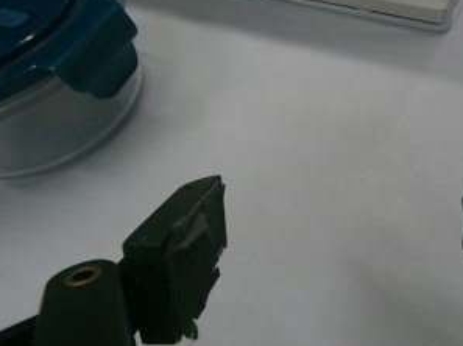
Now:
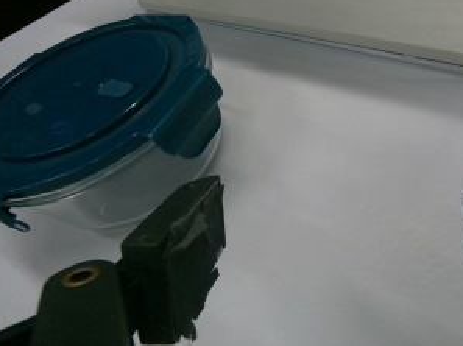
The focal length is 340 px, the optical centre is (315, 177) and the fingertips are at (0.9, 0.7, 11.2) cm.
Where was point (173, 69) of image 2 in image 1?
[79, 1]
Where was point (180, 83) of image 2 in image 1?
[86, 16]
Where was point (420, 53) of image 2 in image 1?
[371, 6]
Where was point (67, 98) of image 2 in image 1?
out of view
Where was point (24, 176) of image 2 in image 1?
out of view
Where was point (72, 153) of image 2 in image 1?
out of view
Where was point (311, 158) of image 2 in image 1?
[247, 107]
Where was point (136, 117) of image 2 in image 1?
[35, 50]
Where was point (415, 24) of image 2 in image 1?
out of view
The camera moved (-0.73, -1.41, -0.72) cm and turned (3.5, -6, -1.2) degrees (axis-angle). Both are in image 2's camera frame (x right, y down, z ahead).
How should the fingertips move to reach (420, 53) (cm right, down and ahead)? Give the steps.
Same point in image 1: (371, 6)
Lens distortion: small
Corrected for the turn = (371, 6) rotated by (-3.5, 6, 1.2) degrees = (410, 29)
Shift in y = 29 − 53 = -24 px
Pixels from centre = 29 − 177 = -148 px
Depth = (focal length × move down − pixels from centre × move ahead) ÷ shift = (340 × (-1.41) − (-148) × (-0.72)) ÷ (-24) = (-479.4 − 106.56) ÷ (-24) = -585.96 ÷ (-24) = 24.4 cm
Right of the camera = (x − centre x) × depth ÷ focal length = (420 − 315) × 24.4 ÷ 340 = 7.5 cm
Down from the camera = (y − centre y) × depth ÷ focal length = (53 − 177) × 24.4 ÷ 340 = -8.9 cm
Offset = (right, down, depth) − fingertips = (7.5, -8.9, 24.4) − (0.9, 0.7, 11.2) = (6.6, -9.6, 13.2) cm
Between the fingers? no
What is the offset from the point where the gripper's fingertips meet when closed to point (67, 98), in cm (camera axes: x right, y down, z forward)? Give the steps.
Same point in image 1: out of view, so can't triangulate
Depth by eye ≈ 18.3 cm
Right of the camera ≈ -13.5 cm
Down from the camera ≈ -4.3 cm
Offset = (right, down, depth) − fingertips = (-13.5, -4.3, 18.3) − (0.9, 0.7, 11.2) = (-14.4, -5.0, 7.1) cm
Between the fingers? no
